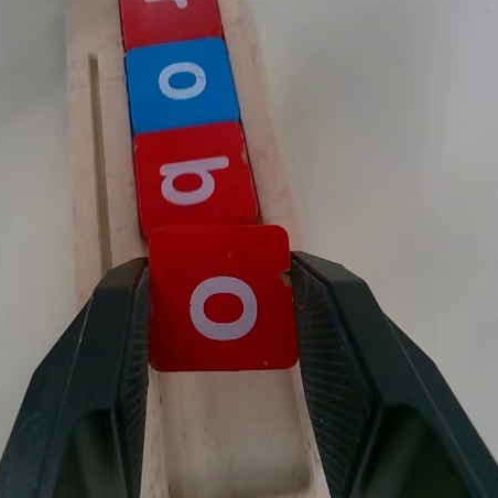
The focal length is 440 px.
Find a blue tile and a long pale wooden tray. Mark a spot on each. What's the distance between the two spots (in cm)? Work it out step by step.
Blue tile: at (195, 95), depth ≈ 12.3 cm
Long pale wooden tray: at (227, 434), depth ≈ 10.6 cm
Difference in the image plane ≈ 8.9 cm
Depth difference = 12.3 - 10.6 = 1.7 cm
Distance = sqrt(difference in the image plane^2 + depth difference^2) = sqrt(8.9^2 + 1.7^2) = 9.1 cm
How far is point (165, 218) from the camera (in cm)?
11.1
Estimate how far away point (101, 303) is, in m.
0.077
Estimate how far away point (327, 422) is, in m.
0.074
